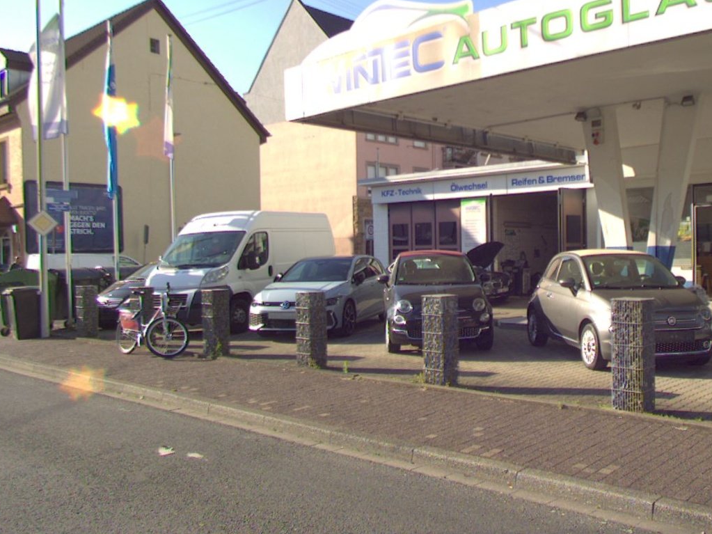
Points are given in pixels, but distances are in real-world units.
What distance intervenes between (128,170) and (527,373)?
89.4 feet

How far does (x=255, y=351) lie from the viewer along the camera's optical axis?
11.8 meters

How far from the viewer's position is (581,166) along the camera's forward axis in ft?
62.3

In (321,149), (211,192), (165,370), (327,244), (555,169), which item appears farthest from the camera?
(321,149)

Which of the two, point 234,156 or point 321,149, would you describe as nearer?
point 234,156

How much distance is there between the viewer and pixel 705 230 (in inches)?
819

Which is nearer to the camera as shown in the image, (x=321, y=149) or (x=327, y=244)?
(x=327, y=244)

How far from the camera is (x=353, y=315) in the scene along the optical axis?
13.1 meters

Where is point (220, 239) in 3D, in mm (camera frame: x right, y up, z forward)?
(-2897, 591, 15675)

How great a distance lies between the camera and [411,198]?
23.9 m

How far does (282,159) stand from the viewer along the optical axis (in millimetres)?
46454

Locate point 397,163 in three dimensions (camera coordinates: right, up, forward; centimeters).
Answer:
(273, 636, 4378)

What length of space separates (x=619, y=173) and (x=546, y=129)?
2765mm

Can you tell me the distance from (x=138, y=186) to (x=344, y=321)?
2254cm

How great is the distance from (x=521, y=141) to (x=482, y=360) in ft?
22.6

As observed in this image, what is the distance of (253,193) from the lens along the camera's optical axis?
120ft

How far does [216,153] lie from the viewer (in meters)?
35.2

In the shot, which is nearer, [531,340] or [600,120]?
[531,340]

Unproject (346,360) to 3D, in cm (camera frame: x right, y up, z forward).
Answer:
(-10, -131, 1005)

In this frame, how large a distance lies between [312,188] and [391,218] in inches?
784

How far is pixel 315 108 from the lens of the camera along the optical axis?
425 inches

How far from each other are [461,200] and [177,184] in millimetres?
16391

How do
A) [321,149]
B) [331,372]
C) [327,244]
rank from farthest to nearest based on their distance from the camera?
[321,149] > [327,244] > [331,372]
